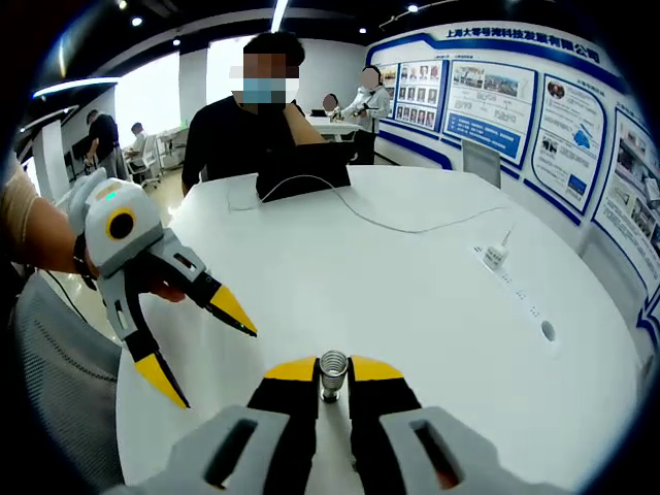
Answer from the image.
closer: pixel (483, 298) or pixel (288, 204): pixel (483, 298)
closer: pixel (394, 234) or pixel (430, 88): pixel (394, 234)
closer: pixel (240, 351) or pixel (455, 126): pixel (240, 351)
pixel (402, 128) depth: 291.4 cm
